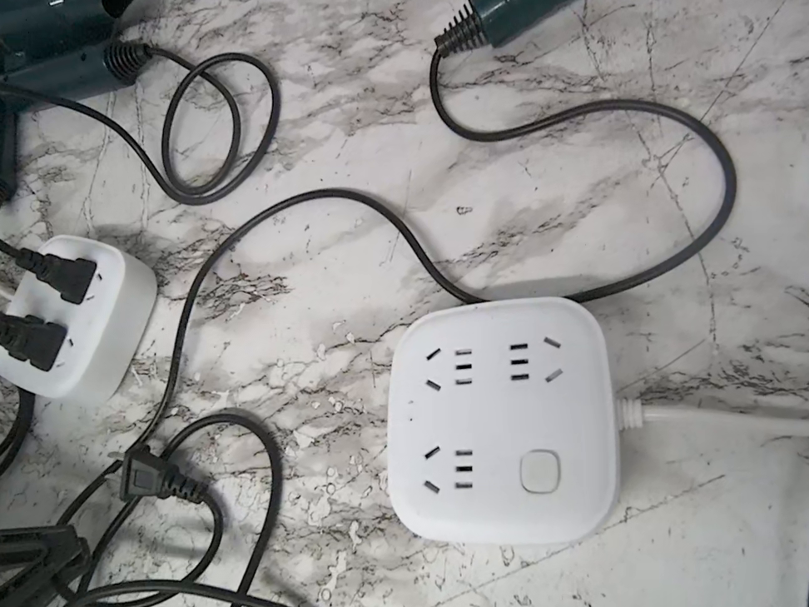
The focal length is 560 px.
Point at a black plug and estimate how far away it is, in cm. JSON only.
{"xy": [67, 274], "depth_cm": 35.6}
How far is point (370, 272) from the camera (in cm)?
32.3
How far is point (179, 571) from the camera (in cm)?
31.3
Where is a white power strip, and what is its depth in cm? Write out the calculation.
Location: (500, 402)
Endpoints: (503, 301), (503, 543)
Size in pixels = 543 - 301 = 242 px
Physical size ≈ 9.8 cm
Depth = focal length * physical size / size in pixels = 560 * 9.8 / 242 = 22.7 cm
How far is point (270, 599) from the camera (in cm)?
28.8
